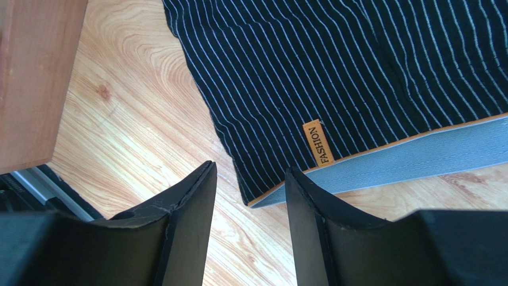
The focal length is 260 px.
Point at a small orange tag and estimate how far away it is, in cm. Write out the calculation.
Location: (312, 129)
Endpoints: (310, 122), (326, 164)
Size in the image = √((326 - 310)² + (164 - 122)²) = 45 px
Actual size ≈ 2.7 cm
Depth = focal length × actual size / size in the image = 260 × 2.7 / 45 = 15.6 cm
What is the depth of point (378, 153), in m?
0.143
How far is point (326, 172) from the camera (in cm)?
15.5
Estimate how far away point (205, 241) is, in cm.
12.3
